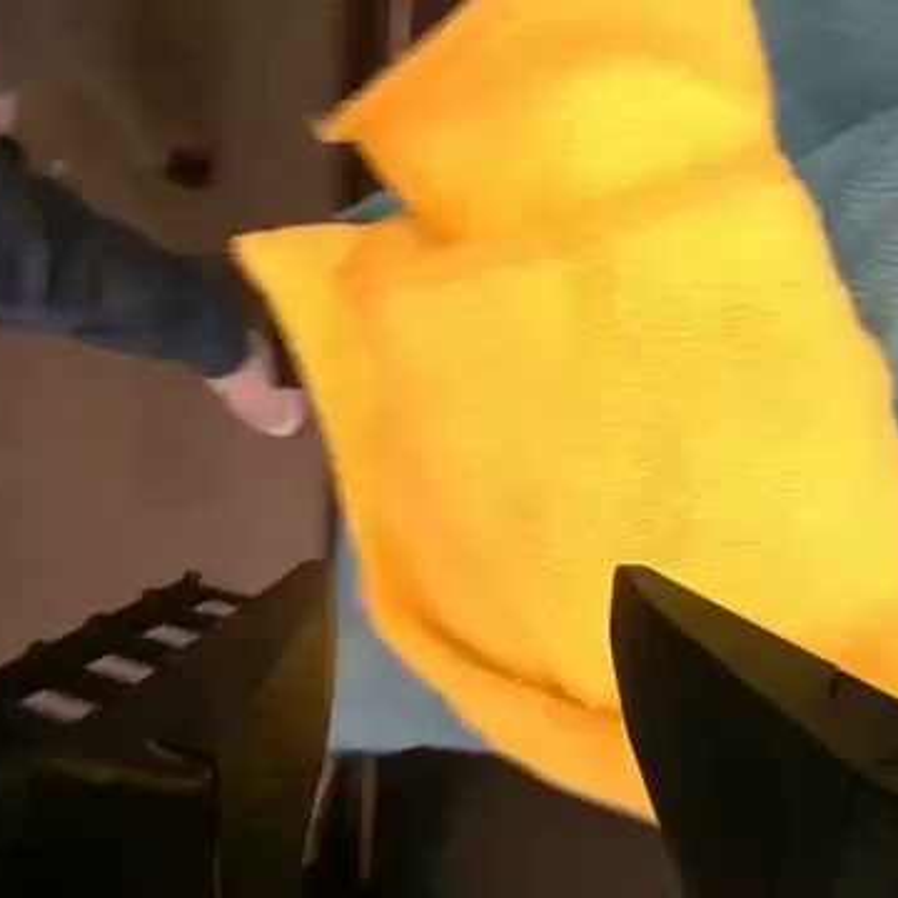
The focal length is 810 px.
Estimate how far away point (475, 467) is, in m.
0.156
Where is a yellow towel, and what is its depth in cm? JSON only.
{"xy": [652, 425], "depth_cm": 14.4}
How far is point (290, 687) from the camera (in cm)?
7.5
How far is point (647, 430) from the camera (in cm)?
14.4
